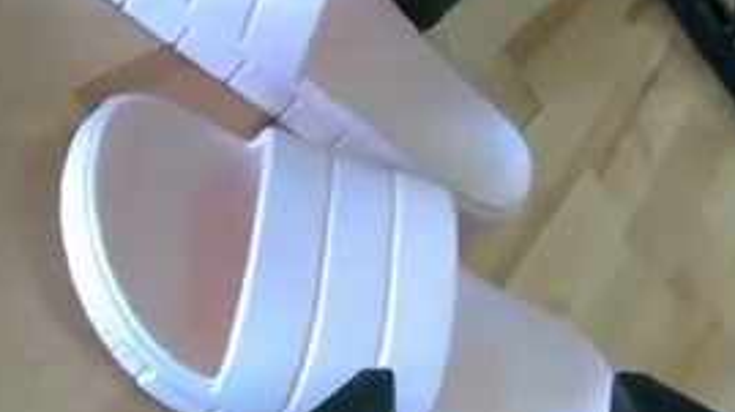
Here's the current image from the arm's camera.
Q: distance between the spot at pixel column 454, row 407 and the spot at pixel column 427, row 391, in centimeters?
6.3 centimeters

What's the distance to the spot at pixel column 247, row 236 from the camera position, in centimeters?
30.2 centimeters

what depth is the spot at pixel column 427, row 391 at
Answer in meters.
0.268 meters

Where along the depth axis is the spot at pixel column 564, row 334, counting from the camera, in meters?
0.384 meters

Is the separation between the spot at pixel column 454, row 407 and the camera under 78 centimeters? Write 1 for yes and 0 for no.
1

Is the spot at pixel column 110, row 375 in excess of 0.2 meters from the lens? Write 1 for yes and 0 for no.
1

